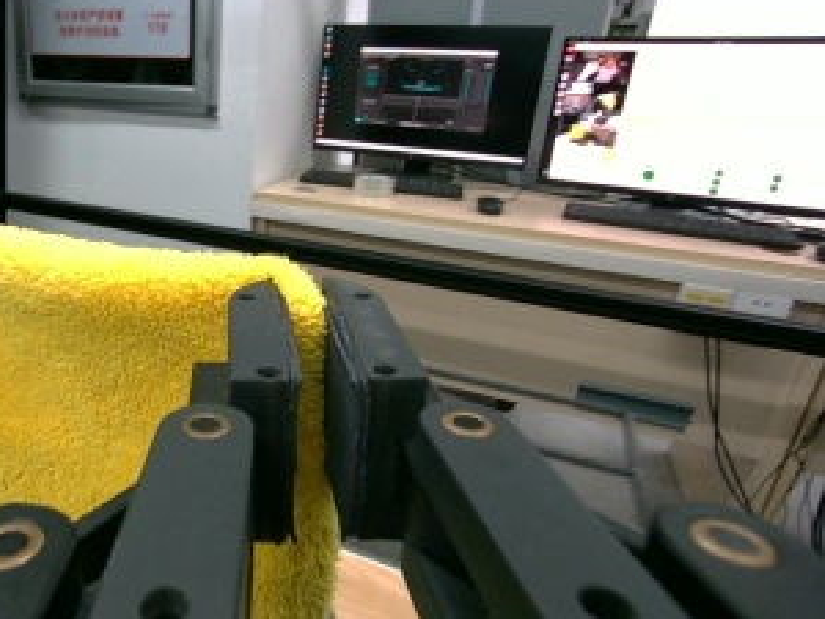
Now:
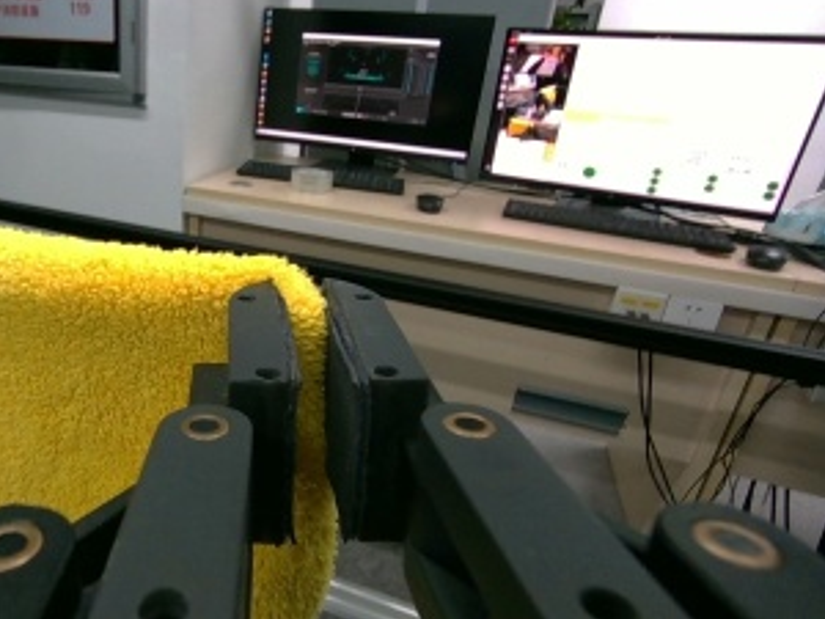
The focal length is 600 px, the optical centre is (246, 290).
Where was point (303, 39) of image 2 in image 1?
[363, 53]
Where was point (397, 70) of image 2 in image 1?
[454, 80]
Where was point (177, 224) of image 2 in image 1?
[246, 226]
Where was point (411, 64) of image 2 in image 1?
[468, 74]
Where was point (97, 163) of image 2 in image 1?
[170, 171]
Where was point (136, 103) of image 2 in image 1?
[208, 114]
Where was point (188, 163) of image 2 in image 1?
[256, 170]
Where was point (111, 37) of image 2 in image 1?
[186, 53]
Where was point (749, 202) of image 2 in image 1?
[816, 201]
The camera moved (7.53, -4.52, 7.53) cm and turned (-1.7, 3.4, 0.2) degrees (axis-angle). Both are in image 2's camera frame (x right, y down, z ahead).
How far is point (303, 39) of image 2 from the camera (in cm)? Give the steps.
Match in image 1: (363, 53)
Lens distortion: small
With the camera's turn undone = (363, 53) rotated by (1.7, -3.4, -0.2) degrees = (327, 34)
Disparity in x = 327 - 303 = 24 px
Pixels from centre = 327 - 246 = 81 px
Depth = (focal length * move right - pixels from centre * move ahead) / disparity = (600 * 7.53 - 81 * 7.53) / 24 = (4518 - 609.93) / 24 = 3908.07 / 24 = 162.8 cm
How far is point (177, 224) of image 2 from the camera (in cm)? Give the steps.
Match in image 1: (246, 226)
Lens distortion: small
With the camera's turn undone = (246, 226) rotated by (1.7, -3.4, -0.2) degrees = (210, 208)
Disparity in x = 210 - 177 = 33 px
Pixels from centre = 210 - 246 = -36 px
Depth = (focal length * move right - pixels from centre * move ahead) / disparity = (600 * 7.53 - (-36) * 7.53) / 33 = (4518 - (-271.08)) / 33 = 4789.08 / 33 = 145.1 cm
